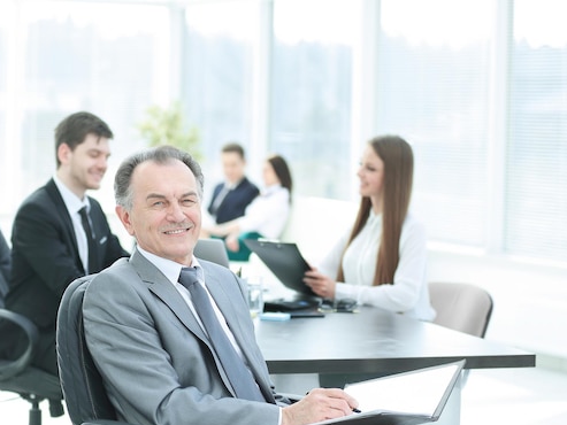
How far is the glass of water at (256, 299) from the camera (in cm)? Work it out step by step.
Opposite edges: (253, 276), (258, 317)
Actual span ≈ 16.6 cm
Apparent span = √((258 − 253)² + (317 − 276)²) = 41 px
Focal length ≈ 1060 px
Distance from the camera = focal length × actual span / apparent span = 1060 × 16.6 / 41 = 429.2 cm
